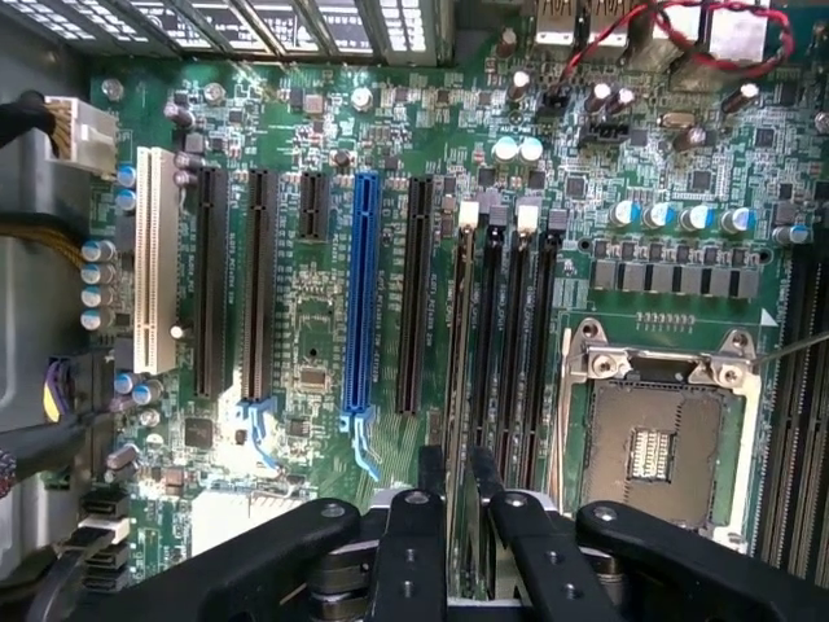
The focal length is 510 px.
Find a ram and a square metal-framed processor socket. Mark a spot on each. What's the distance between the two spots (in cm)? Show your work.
Ram: pixel (459, 349), depth ~ 19.6 cm
Square metal-framed processor socket: pixel (661, 441), depth ~ 19.7 cm
Difference across the image ~ 8.6 cm
Depth difference = 19.7 - 19.6 = 0.1 cm
Straight-line distance = sqrt(difference across the image**2 + depth difference**2) = sqrt(8.6**2 + 0.1**2) = 8.6 cm
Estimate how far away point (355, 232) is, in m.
0.191
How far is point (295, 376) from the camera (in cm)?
20.6
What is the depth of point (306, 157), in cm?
19.7
